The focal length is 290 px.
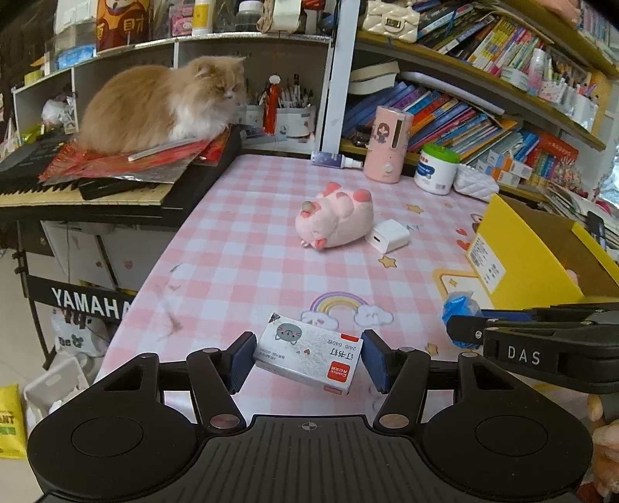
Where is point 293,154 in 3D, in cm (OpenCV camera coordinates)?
(-4.6, -28.4, 68.9)

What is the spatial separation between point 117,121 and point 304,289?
0.499 meters

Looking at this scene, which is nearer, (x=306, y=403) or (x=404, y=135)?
(x=306, y=403)

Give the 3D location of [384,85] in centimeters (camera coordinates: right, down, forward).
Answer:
(17.3, -42.8, 57.0)

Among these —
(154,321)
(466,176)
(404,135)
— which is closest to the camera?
(154,321)

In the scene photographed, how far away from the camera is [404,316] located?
0.309 meters

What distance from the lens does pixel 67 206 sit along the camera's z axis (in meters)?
0.404

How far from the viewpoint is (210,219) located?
41.3cm

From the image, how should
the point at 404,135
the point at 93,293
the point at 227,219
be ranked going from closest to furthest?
the point at 227,219, the point at 404,135, the point at 93,293

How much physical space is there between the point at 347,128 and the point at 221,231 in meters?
0.472

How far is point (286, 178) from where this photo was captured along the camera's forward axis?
55.3 cm

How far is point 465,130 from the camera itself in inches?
25.66

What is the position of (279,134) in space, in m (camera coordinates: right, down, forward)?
(-0.092, -0.381, 0.764)

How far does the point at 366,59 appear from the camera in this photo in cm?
58.3

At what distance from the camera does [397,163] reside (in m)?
0.575

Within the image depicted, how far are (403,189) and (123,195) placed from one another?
1.830 ft

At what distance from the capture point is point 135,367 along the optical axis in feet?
0.262

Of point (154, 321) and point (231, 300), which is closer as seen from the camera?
point (154, 321)

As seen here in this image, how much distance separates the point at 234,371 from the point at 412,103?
2.476ft

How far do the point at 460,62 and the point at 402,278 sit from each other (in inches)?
22.44

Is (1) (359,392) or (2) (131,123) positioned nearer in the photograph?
(1) (359,392)

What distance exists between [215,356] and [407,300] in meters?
0.271

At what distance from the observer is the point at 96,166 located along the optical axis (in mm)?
400
